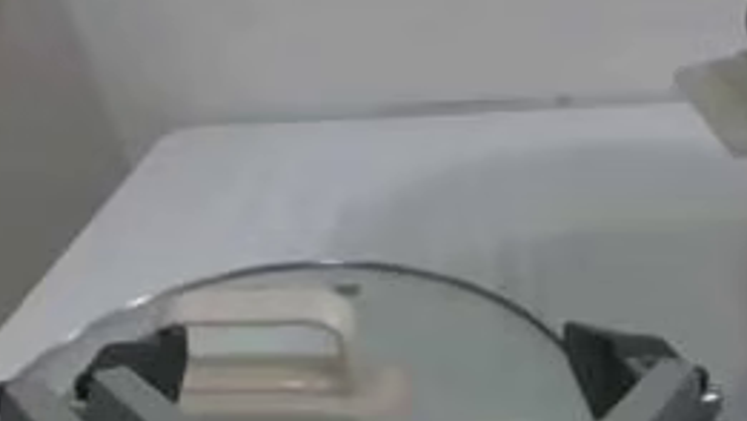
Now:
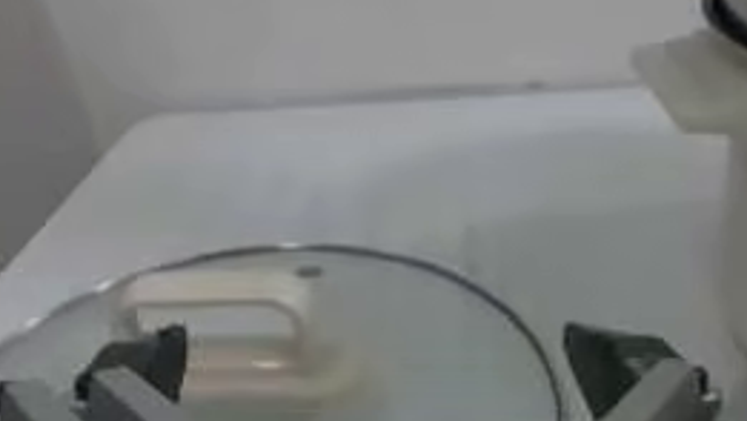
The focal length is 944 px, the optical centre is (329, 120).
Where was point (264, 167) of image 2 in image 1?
[295, 181]
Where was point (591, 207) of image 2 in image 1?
[625, 225]
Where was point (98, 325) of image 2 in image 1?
[134, 340]
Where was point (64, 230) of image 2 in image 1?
[96, 243]
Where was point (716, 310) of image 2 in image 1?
out of view
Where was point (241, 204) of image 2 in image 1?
[273, 219]
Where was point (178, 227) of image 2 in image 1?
[211, 242]
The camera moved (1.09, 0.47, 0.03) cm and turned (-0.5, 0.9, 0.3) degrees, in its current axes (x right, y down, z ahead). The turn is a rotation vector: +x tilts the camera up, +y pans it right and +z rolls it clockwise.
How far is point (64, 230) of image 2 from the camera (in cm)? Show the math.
Same point in image 1: (96, 243)
Lens distortion: small
Corrected for the turn = (96, 243) rotated by (0.5, -0.9, -0.3) degrees = (81, 236)
Parallax in x = 81 - 64 = 17 px
Pixels from centre = 81 - 329 = -248 px
Depth = (focal length · move right - pixels from centre · move ahead) / parallax = (944 · 1.09 - (-248) · 0.03) / 17 = (1028.96 - (-7.44)) / 17 = 1036.4 / 17 = 61.0 cm
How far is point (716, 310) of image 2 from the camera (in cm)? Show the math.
Same point in image 1: out of view, so can't triangulate
Depth by eye ≈ 44.5 cm
